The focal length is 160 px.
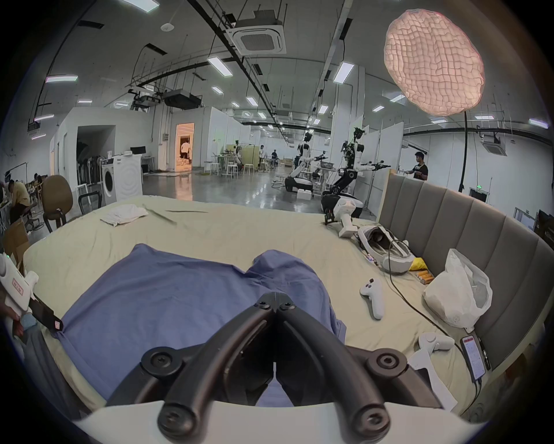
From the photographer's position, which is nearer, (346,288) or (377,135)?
(346,288)

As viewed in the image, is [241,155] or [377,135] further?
[241,155]

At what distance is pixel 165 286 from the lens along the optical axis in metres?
0.34

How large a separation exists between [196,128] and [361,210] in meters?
7.08

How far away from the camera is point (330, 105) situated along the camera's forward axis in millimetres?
5451

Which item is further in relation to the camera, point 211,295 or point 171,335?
point 211,295

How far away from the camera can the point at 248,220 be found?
32.02 inches

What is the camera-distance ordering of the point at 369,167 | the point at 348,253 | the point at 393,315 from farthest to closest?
the point at 369,167 → the point at 348,253 → the point at 393,315

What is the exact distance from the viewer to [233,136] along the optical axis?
655.1 centimetres

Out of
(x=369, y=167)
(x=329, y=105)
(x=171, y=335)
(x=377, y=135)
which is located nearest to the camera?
(x=171, y=335)

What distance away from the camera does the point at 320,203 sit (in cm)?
326.7

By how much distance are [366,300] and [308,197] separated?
3219 mm

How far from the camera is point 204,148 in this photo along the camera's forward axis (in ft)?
20.16

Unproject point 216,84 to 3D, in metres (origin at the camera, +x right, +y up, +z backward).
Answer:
(-2.543, 5.756, -4.960)

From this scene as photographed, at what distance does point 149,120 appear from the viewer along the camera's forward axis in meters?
4.79

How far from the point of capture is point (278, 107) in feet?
21.07

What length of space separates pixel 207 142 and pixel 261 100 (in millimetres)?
3148

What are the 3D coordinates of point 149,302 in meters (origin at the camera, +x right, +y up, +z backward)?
(-0.300, -0.188, -0.277)

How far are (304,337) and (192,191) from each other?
396.0 centimetres

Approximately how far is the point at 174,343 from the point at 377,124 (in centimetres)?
792.4

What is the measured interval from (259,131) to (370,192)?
18.120 feet

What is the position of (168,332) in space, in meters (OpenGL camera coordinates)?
(-0.214, -0.218, -0.228)

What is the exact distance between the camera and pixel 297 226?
2.663ft
